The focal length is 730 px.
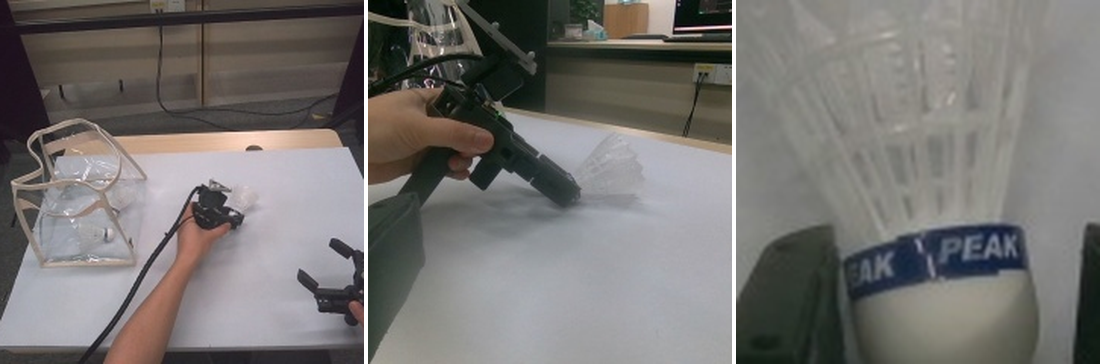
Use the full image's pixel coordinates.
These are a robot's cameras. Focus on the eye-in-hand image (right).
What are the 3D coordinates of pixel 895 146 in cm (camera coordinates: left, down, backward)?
(0.3, -0.4, -8.3)

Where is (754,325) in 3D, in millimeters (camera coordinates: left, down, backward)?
(16, 14, -69)

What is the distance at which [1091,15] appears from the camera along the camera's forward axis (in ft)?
0.544

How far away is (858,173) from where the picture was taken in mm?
84

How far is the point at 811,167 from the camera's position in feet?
0.287

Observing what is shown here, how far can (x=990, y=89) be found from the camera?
0.087 meters

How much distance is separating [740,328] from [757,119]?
0.066 m

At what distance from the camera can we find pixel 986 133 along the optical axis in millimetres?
86

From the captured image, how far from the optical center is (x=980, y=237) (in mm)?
89

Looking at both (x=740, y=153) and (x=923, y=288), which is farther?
(x=740, y=153)

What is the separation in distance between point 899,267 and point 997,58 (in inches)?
1.09

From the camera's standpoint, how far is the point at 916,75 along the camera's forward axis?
8.4cm

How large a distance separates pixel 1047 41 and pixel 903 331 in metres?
0.087

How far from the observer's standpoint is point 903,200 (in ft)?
0.272

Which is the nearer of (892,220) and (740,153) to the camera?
(892,220)

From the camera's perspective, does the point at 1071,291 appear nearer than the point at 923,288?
No

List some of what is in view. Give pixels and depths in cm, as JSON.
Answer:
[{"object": "white shuttlecock", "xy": [926, 143], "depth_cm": 8.3}]
